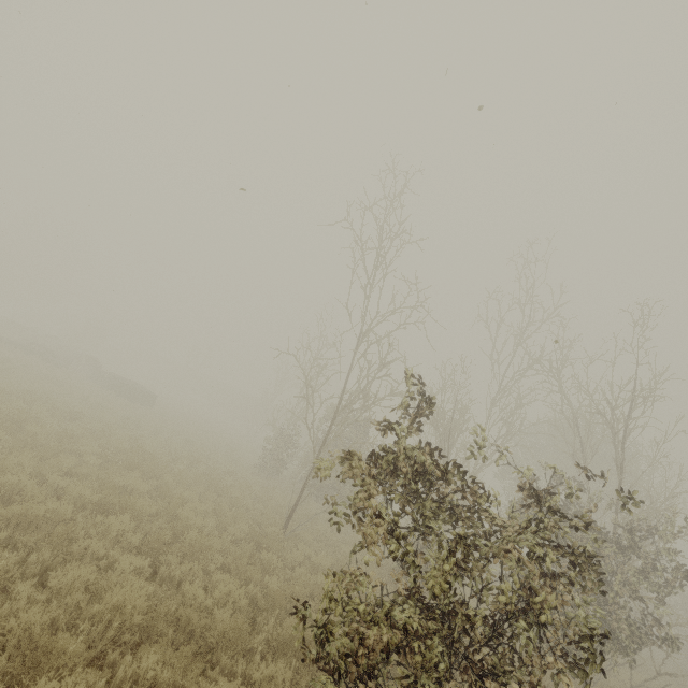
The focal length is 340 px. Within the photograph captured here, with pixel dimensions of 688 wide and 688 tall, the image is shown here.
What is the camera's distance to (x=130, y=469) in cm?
1082

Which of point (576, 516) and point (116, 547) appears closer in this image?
point (576, 516)

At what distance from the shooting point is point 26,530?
6.03 meters

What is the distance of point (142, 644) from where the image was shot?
198 inches

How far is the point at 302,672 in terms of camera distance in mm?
5660

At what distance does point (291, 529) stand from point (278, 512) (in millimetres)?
2216

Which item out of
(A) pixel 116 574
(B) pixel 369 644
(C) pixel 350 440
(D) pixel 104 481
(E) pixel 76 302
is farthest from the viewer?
(E) pixel 76 302

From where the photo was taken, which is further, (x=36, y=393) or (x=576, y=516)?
(x=36, y=393)

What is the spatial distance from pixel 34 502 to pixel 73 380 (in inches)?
879

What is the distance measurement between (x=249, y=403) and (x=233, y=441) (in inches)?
996

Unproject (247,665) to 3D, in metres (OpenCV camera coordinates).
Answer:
(-1.51, 5.04, 5.38)

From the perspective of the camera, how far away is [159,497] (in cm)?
996

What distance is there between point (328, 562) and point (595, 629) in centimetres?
817

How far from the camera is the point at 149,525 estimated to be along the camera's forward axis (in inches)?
317

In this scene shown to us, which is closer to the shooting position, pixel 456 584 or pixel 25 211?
pixel 456 584

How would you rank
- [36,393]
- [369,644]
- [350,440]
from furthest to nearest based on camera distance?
[350,440], [36,393], [369,644]

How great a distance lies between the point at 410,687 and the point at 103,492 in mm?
7352

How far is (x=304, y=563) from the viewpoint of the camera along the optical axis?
10.1 metres

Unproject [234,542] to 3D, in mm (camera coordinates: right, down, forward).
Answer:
(-3021, 5491, 9523)

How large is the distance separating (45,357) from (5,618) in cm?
2805

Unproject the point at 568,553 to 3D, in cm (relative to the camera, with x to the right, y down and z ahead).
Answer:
(280, 261, 430)
